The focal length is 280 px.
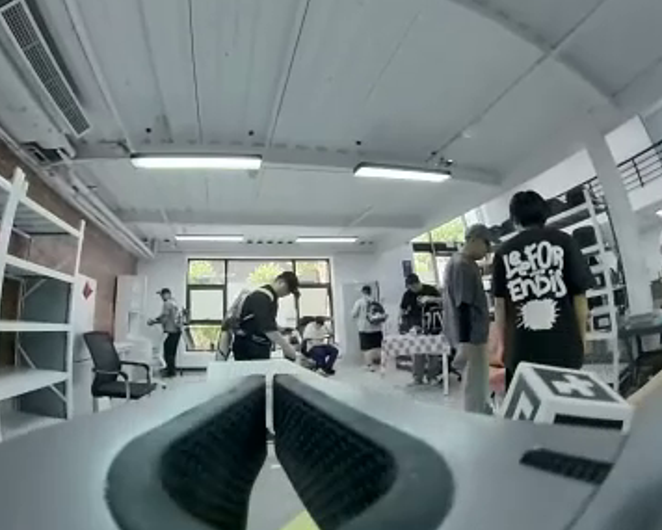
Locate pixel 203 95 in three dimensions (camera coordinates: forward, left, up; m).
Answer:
(1.826, 0.949, 1.337)

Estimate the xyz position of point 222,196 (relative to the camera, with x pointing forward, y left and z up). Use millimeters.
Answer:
(3561, 1460, 940)

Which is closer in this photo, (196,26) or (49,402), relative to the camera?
(196,26)

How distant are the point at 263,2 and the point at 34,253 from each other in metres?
2.801

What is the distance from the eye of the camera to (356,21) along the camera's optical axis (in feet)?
4.766

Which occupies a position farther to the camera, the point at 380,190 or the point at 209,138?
the point at 380,190

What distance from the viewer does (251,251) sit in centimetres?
507.7

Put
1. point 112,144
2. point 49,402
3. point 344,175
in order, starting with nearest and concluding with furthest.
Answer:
point 49,402 < point 112,144 < point 344,175

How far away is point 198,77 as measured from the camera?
1.636 m

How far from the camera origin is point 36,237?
66.47 inches

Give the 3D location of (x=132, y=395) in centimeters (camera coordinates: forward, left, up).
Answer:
(190.4, 160.0, -115.2)

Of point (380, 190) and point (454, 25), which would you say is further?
point (380, 190)

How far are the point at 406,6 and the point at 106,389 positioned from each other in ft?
11.892

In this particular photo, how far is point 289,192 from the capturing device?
370.4cm

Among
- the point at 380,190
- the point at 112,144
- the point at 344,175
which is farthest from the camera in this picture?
the point at 380,190

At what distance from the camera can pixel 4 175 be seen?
1.261 metres

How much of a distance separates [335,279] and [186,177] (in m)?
3.308

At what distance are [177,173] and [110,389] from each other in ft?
7.878

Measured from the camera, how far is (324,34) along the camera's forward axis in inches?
59.85

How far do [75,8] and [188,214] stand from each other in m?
3.394

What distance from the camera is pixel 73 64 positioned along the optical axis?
1.140 metres

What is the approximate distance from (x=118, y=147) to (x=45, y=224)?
108.0cm

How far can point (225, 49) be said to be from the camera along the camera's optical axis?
147.3 centimetres
